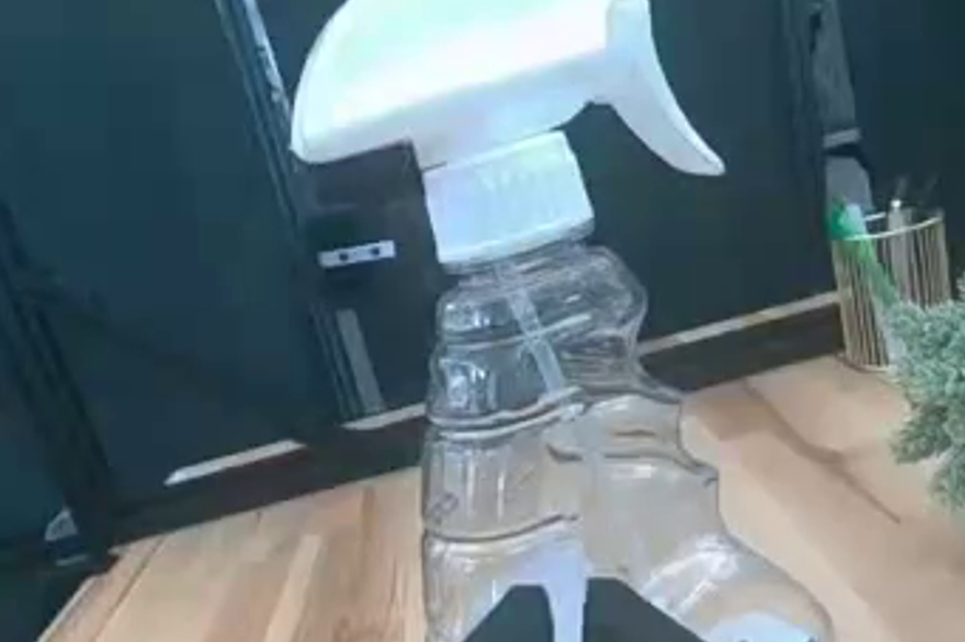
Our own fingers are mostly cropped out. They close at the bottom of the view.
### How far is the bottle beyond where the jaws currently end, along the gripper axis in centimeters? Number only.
10.8

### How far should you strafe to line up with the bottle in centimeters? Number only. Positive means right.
-0.8

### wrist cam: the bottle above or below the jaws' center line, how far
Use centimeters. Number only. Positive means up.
7.2

